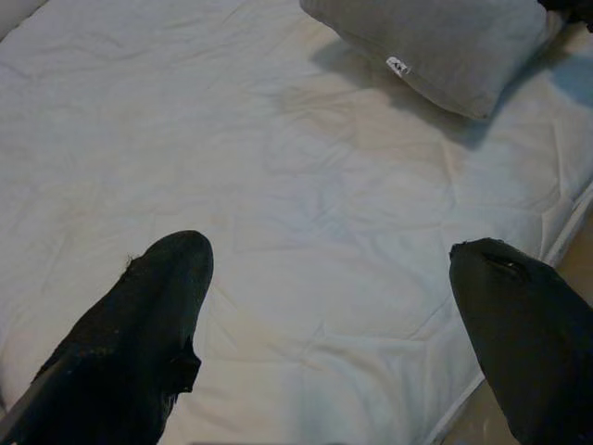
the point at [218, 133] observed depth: 50 cm.
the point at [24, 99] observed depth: 67 cm.
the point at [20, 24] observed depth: 85 cm.
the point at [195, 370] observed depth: 8 cm.
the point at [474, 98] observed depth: 35 cm.
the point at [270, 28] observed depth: 61 cm.
